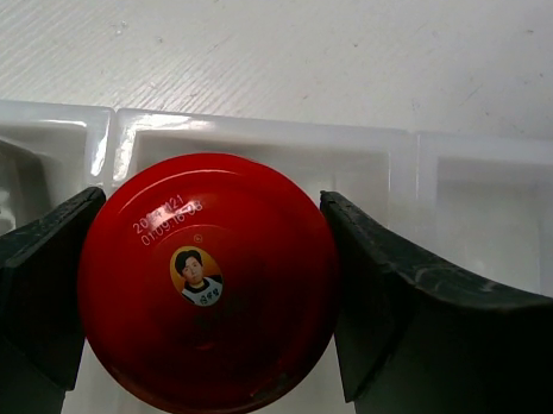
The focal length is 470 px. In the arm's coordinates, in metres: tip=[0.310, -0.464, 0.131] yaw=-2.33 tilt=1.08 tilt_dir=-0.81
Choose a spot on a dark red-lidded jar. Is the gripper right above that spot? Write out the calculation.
Dark red-lidded jar: at (207, 257)
Where the gripper would land: (213, 200)
Offset right in the image ≈ -0.003 m
Offset up in the image ≈ -0.016 m
Image right, in the arm's axes = (cos(yaw), sin(yaw)) = (cos(-2.33), sin(-2.33)) = (-0.688, -0.725)
Image up, in the arm's axes = (-sin(yaw), cos(yaw)) = (0.725, -0.688)
Move = offset right × image right + offset up × image up = -0.003 × (-0.688, -0.725) + (-0.016) × (0.725, -0.688) = (-0.010, 0.013) m
Target = tip + move = (0.310, -0.464) + (-0.010, 0.013) = (0.300, -0.451) m
Distance to move = √((-0.010)² + 0.013²) = 0.016 m
Lined up (within 0.02 m)? 0.016 < 0.02, so yes
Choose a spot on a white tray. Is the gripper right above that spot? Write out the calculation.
White tray: at (263, 130)
Where the gripper would land: (213, 200)
Offset right in the image ≈ 0.021 m
Offset up in the image ≈ 0.031 m
Image right, in the arm's axes = (cos(yaw), sin(yaw)) = (cos(-2.33), sin(-2.33)) = (-0.688, -0.725)
Image up, in the arm's axes = (-sin(yaw), cos(yaw)) = (0.725, -0.688)
Move = offset right × image right + offset up × image up = 0.021 × (-0.688, -0.725) + 0.031 × (0.725, -0.688) = (0.008, -0.037) m
Target = tip + move = (0.310, -0.464) + (0.008, -0.037) = (0.318, -0.501) m
Distance to move = √(0.008² + (-0.037)²) = 0.038 m
Lined up (within 0.02 m)? 0.038 ≥ 0.02, so no
